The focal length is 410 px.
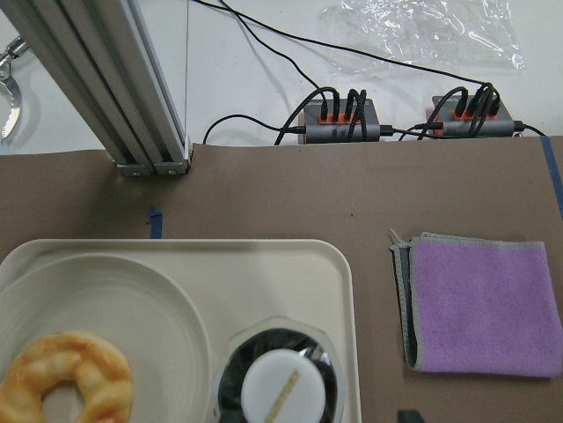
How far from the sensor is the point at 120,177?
0.394 m

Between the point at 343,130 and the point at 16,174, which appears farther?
the point at 343,130

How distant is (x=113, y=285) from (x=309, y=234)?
17.8 cm

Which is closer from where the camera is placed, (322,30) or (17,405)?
(17,405)

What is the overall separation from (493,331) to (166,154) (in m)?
0.322

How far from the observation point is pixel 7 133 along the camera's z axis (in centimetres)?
51.6

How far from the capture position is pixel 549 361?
33.7cm

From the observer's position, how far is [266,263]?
1.216 ft

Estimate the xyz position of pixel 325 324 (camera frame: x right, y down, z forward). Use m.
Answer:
(0.037, 0.099, 0.354)

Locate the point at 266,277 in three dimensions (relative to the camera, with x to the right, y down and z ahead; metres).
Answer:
(-0.015, 0.060, 0.366)

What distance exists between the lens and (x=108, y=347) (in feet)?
1.036

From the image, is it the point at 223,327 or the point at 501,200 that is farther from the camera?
the point at 501,200

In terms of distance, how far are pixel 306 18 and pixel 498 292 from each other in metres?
0.462

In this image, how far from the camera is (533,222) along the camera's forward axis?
39.8cm

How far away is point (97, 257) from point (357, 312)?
0.229 m

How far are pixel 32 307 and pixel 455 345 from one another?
13.83 inches

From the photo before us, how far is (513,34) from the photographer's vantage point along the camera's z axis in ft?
2.010

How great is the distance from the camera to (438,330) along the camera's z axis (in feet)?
1.124

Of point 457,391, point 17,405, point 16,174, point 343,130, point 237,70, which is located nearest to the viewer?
point 17,405

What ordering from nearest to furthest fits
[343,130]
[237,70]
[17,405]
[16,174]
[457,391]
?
[17,405]
[457,391]
[16,174]
[343,130]
[237,70]

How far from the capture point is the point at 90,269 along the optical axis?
0.344 m

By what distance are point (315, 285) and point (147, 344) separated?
151 mm

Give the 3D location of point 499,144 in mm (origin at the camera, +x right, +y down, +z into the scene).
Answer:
(227, -68, 426)
